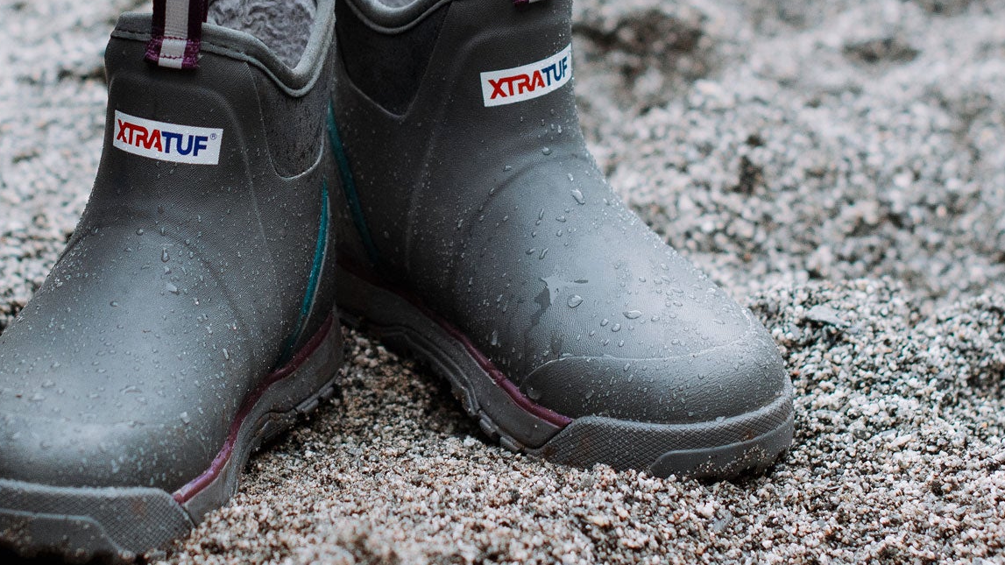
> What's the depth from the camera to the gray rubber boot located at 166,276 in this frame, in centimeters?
Roughly 65.5 centimeters
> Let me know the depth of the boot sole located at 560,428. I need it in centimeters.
Roughly 66.3 centimeters
